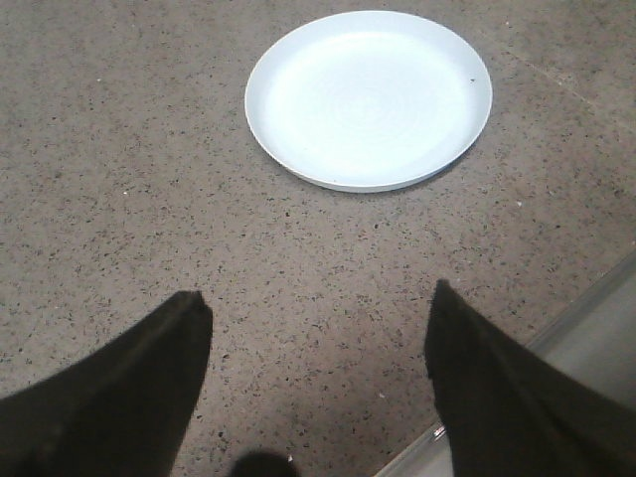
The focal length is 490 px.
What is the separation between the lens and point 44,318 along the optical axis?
309mm

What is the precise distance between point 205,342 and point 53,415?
0.05 meters

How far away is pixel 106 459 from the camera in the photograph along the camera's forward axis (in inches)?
2.98

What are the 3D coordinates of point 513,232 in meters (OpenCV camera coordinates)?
(0.125, 0.010, 0.315)

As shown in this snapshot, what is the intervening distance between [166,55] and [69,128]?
0.351 feet

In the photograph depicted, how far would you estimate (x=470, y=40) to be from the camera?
16.39 inches

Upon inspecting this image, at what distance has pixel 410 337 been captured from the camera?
0.28 m

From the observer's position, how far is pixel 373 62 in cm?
40.6

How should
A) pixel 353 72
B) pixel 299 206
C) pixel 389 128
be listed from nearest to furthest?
1. pixel 299 206
2. pixel 389 128
3. pixel 353 72

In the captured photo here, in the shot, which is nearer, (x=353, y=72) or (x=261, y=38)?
(x=353, y=72)

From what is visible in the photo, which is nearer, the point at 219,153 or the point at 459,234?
the point at 459,234

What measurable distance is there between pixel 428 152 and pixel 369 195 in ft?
0.18

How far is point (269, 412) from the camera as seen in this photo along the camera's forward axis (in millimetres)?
267

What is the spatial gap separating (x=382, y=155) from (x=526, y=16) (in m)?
0.20

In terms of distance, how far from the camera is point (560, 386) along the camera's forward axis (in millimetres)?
77

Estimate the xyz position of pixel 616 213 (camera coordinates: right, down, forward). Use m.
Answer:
(0.191, -0.002, 0.316)

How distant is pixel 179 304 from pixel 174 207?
255 mm

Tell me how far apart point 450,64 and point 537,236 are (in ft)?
0.51

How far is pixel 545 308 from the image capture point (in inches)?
11.26

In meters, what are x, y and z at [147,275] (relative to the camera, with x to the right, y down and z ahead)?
(-0.112, 0.039, 0.319)

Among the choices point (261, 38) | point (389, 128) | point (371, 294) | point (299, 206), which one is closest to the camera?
point (371, 294)

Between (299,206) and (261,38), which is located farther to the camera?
(261,38)

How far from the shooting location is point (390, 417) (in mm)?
261
